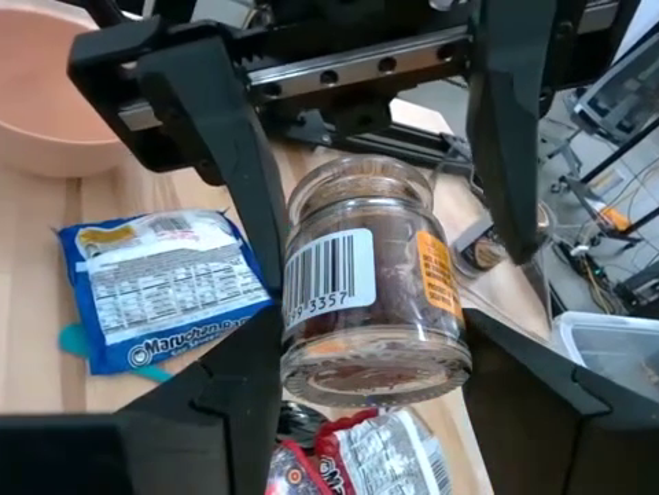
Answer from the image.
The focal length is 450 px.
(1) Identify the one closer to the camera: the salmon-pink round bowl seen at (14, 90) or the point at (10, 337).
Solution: The point at (10, 337)
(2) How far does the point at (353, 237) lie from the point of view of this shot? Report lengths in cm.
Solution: 8.7 cm
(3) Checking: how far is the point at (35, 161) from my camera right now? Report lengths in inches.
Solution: 12.6 in
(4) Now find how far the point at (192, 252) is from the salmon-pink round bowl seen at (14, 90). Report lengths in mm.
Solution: 202 mm
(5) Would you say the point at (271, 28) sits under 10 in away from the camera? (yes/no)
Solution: Yes
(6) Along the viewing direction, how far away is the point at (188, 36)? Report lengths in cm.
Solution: 12.9 cm
